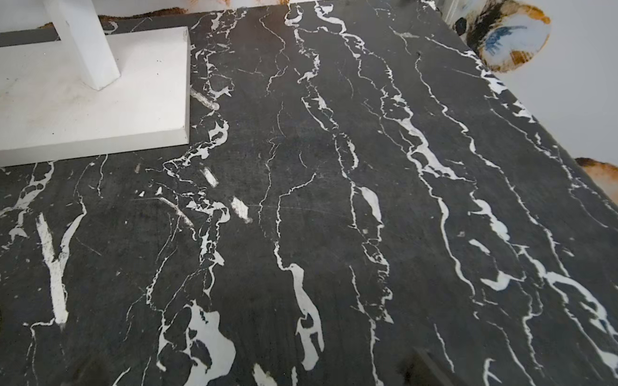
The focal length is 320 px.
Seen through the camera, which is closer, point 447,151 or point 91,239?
point 91,239

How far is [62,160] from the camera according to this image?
0.749ft

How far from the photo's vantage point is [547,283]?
0.203m

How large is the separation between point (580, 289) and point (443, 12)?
371mm

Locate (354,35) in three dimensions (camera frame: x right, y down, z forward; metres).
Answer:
(0.048, -0.164, 0.367)

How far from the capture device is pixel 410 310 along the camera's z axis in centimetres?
18.4

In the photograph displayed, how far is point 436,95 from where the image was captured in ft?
1.010

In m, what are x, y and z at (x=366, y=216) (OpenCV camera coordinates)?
(0.036, 0.015, 0.219)

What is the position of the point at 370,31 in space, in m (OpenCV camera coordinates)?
(0.066, -0.169, 0.374)

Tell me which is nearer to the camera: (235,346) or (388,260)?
(235,346)

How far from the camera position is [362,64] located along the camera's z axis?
0.334m

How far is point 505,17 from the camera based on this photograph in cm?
38.6

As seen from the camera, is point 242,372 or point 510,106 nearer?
point 242,372

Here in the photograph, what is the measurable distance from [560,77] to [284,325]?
33.4cm

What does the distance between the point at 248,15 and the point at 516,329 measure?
379 mm

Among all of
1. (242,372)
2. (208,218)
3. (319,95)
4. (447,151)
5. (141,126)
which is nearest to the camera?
(242,372)

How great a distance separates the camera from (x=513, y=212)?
0.764 ft

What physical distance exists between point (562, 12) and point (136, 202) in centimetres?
39.5

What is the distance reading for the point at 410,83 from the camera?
1.040 ft

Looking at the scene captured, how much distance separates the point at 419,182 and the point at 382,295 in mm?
90

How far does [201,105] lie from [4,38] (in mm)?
308

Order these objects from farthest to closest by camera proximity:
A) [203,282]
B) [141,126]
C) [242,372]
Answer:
[141,126], [203,282], [242,372]

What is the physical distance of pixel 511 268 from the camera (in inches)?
8.17
